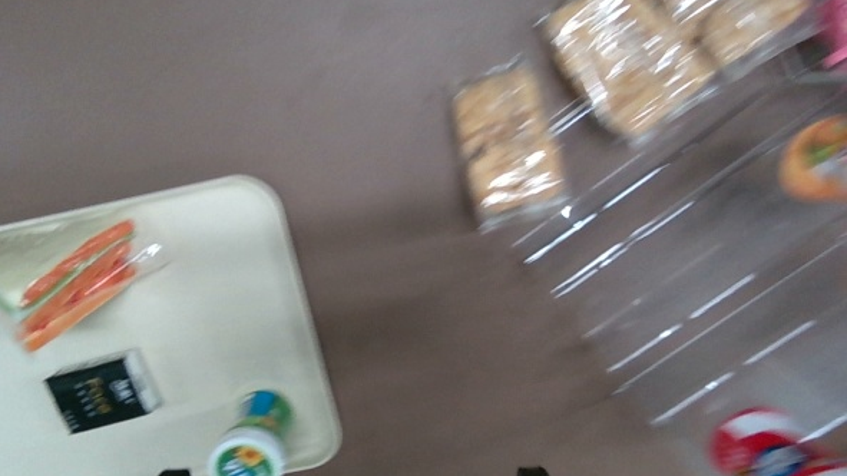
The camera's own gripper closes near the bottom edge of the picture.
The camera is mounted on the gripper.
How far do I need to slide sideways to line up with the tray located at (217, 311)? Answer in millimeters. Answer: left by 142 mm
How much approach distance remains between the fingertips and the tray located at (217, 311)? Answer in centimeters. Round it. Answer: 31 cm
